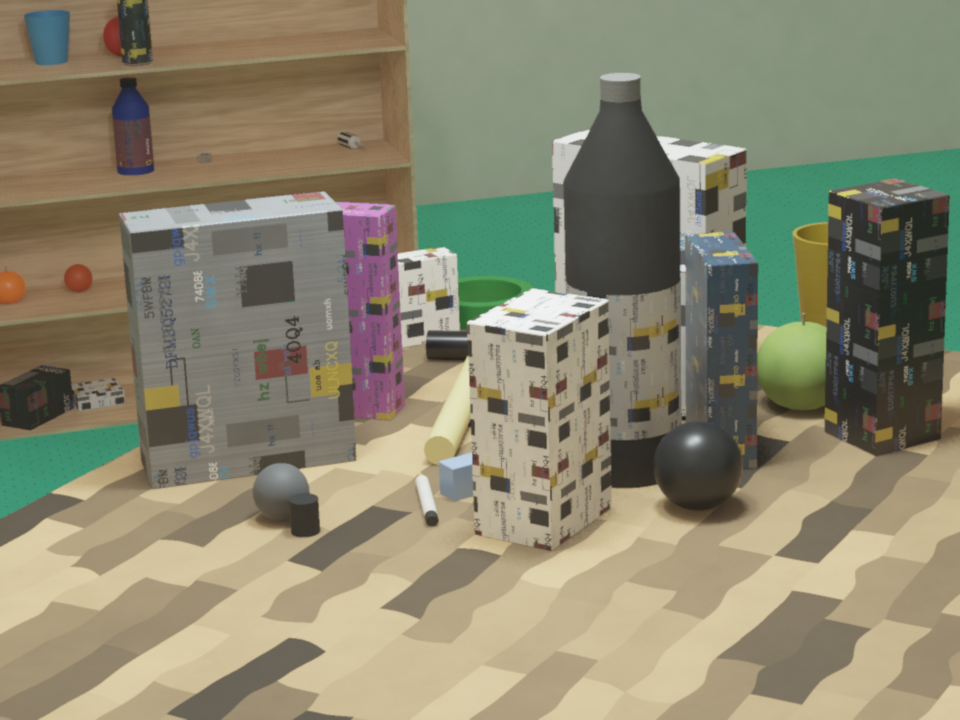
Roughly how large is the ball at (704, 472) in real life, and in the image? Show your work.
Actual size ≈ 6.5 cm
Endpoints: (666, 434), (729, 497)
Size in pixels = √((729 − 666)² + (497 − 434)²) = 89 px
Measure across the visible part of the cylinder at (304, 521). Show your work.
Actual size ≈ 3.2 cm
Endpoints: (303, 493), (306, 537)
Size in pixels = √((306 − 303)² + (537 − 493)²) = 44 px
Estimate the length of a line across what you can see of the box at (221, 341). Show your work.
Actual size ≈ 16.9 cm
Endpoints: (131, 350), (348, 330)
Size in pixels = √((348 − 131)² + (350 − 330)²) = 218 px
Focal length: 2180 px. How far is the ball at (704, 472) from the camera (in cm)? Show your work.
Distance = focal length × actual size ÷ size in pixels = 2180 × 6.5 ÷ 89 = 159.2 cm
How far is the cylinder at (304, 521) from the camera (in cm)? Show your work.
Distance = focal length × actual size ÷ size in pixels = 2180 × 3.2 ÷ 44 = 158.5 cm
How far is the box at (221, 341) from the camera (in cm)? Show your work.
Distance = focal length × actual size ÷ size in pixels = 2180 × 16.9 ÷ 218 = 169.0 cm
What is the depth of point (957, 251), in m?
4.810
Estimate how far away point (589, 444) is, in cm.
159.2
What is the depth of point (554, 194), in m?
1.896
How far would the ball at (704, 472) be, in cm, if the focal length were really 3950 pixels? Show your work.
Distance = focal length × actual size ÷ size in pixels = 3950 × 6.5 ÷ 89 = 288.5 cm
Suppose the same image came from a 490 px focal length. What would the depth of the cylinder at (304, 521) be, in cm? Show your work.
Distance = focal length × actual size ÷ size in pixels = 490 × 3.2 ÷ 44 = 35.6 cm
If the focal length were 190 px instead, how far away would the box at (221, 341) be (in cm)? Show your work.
Distance = focal length × actual size ÷ size in pixels = 190 × 16.9 ÷ 218 = 14.7 cm
